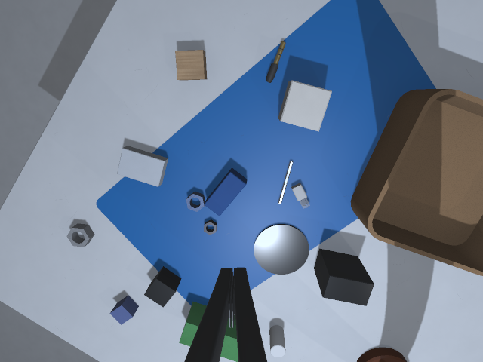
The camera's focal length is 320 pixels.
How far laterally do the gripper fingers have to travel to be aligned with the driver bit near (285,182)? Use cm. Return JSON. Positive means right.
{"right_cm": 6.3}
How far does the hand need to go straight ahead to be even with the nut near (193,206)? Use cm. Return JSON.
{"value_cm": 30.9}
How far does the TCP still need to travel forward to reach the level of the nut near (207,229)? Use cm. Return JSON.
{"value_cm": 31.1}
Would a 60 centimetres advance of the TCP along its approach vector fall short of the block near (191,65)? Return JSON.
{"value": false}
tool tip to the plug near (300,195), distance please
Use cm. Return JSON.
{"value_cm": 31.9}
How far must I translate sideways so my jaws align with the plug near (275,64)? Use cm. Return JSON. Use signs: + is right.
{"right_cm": 4.2}
